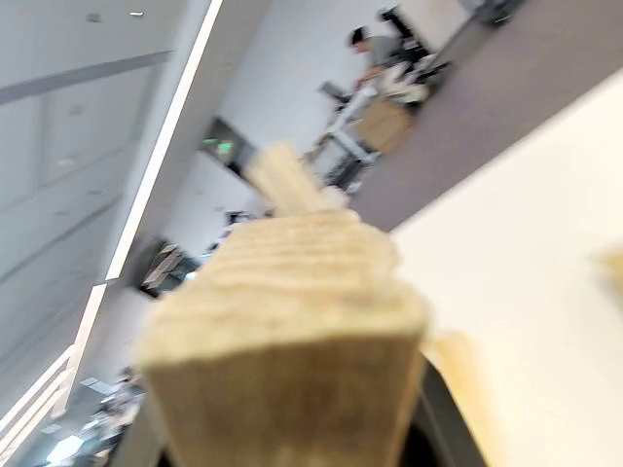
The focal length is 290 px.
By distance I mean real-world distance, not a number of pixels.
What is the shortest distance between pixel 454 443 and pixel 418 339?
2.4 centimetres

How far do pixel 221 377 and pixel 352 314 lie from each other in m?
0.023

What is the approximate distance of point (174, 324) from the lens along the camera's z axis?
0.167ft

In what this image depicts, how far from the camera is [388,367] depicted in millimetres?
47

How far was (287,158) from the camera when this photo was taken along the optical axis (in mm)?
124

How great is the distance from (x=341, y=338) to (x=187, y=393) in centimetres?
2.7

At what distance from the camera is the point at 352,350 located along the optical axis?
0.149ft

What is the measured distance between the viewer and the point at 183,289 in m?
0.063

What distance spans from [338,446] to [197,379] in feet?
0.089

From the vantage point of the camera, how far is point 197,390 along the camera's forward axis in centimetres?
4.8

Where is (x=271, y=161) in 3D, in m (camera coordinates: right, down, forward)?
(-0.015, -0.038, 0.119)

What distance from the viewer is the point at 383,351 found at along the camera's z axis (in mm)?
46

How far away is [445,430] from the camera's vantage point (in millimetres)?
56

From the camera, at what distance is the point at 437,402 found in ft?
0.195

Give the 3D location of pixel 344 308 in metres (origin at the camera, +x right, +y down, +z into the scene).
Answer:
(0.006, 0.009, 0.048)

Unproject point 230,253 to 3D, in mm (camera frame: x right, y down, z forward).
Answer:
(-20, 0, 76)

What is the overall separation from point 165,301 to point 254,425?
2.9cm
